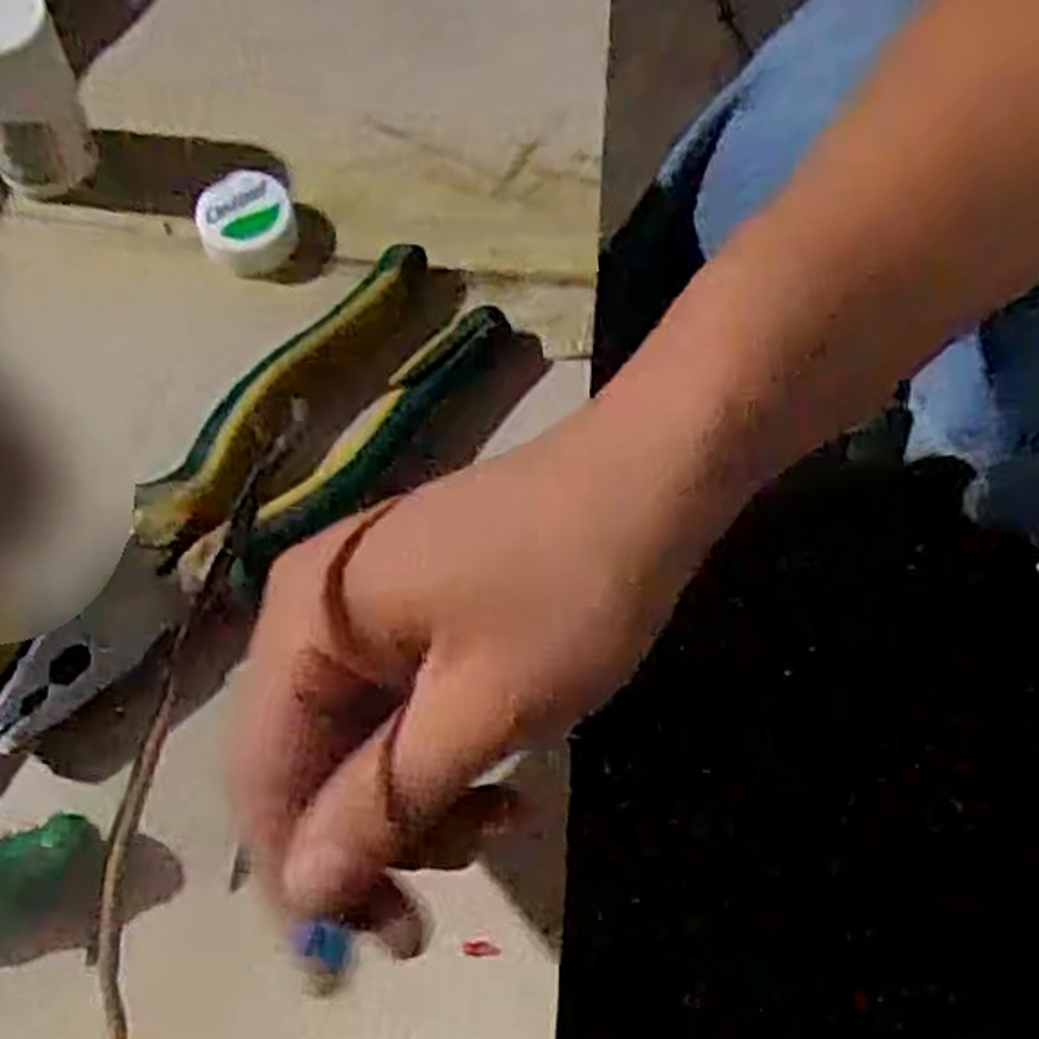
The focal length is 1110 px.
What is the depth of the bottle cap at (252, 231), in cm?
36.5
